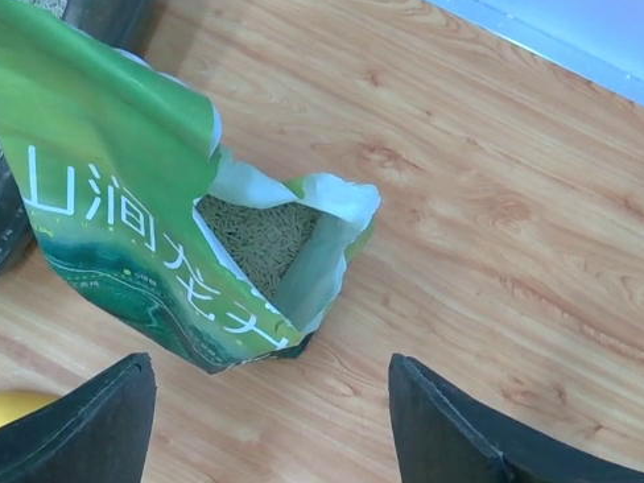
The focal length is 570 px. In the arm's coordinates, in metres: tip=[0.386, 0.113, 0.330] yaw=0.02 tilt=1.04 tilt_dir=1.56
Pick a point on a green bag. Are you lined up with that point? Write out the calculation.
Green bag: at (104, 128)
Spot straight below the gripper: (253, 387)
Offset right in the image ~ -0.064 m
Offset up in the image ~ 0.109 m
Image right, in the arm's axes = (cos(yaw), sin(yaw)) = (cos(0.02), sin(0.02)) = (1.000, 0.020)
Image up, in the arm's axes = (-sin(yaw), cos(yaw)) = (-0.020, 1.000)
Move = offset right * image right + offset up * image up = -0.064 * (1.000, 0.020) + 0.109 * (-0.020, 1.000) = (-0.066, 0.108) m
Target = tip + move = (0.386, 0.113) + (-0.066, 0.108) = (0.320, 0.221) m
Distance to move = sqrt((-0.066)**2 + 0.108**2) = 0.127 m
Lined up (within 0.02 m)? 0.127 >= 0.02, so no
